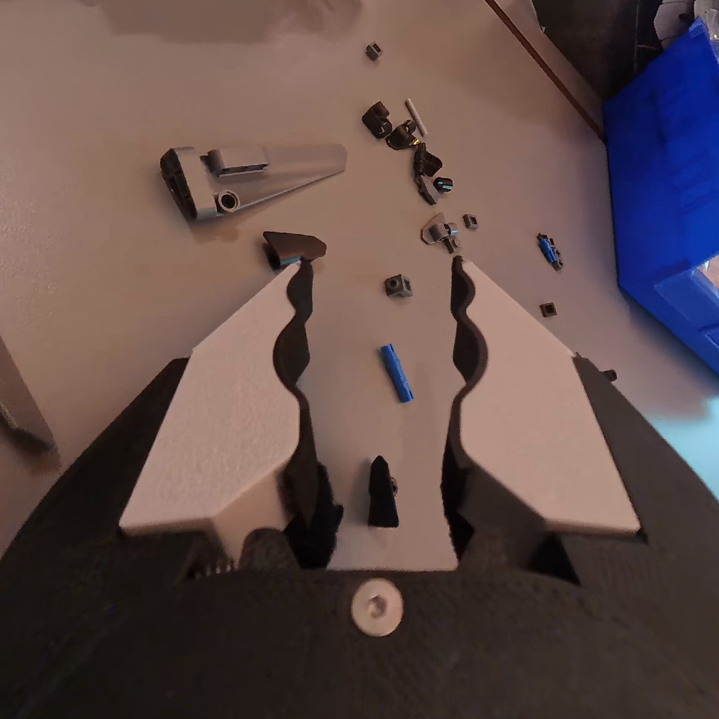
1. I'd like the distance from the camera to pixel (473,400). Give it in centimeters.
Approximately 8.2 centimeters
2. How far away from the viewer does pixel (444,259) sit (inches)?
Approximately 8.5 inches
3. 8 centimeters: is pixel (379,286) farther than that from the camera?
Yes
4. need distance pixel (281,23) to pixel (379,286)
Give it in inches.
Approximately 5.5 inches
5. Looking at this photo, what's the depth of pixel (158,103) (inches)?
Approximately 6.0 inches
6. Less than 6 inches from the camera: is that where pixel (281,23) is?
No
